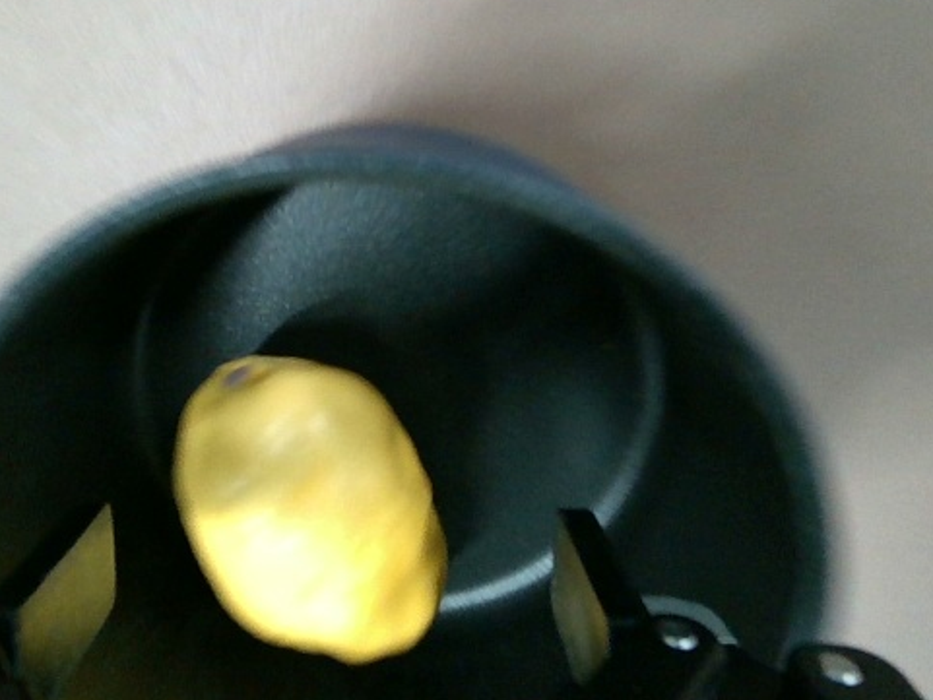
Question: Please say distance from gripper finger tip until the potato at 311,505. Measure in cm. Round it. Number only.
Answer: 1

